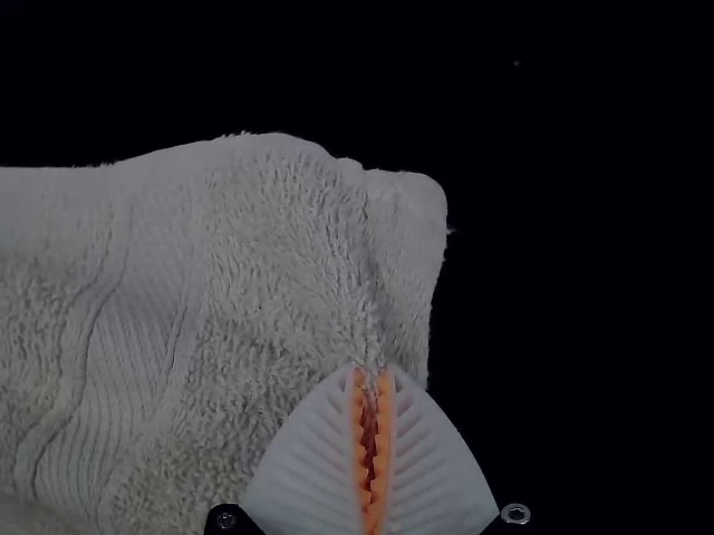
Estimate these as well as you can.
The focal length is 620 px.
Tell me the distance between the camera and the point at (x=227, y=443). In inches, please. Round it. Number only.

6

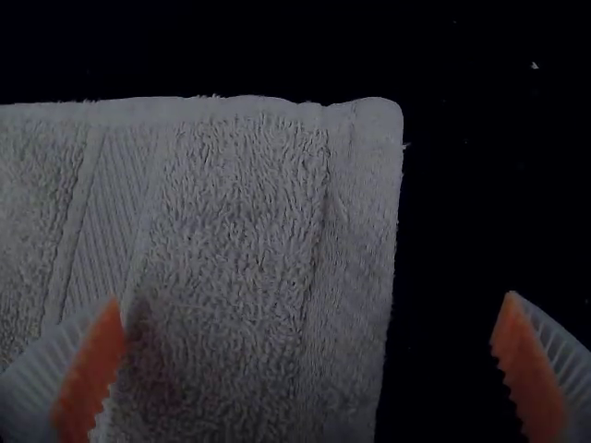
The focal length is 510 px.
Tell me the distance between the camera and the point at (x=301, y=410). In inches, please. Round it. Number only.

5

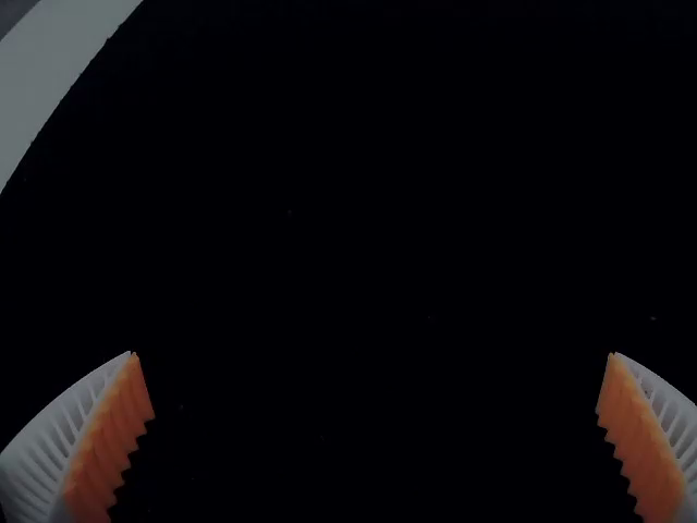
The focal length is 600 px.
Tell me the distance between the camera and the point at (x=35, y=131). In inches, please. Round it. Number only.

13

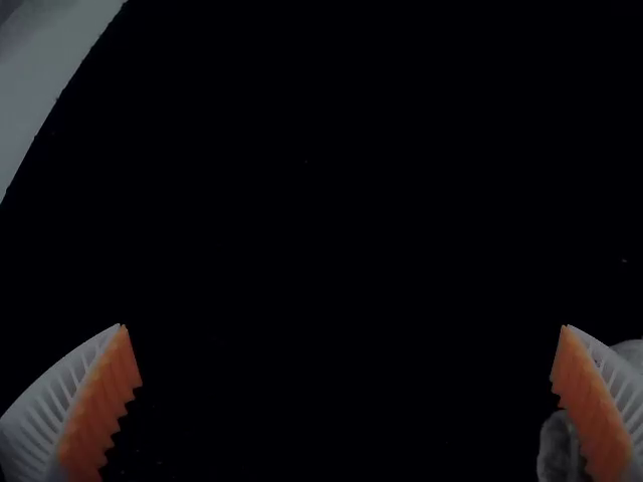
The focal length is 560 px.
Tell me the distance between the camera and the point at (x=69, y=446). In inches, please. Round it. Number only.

3

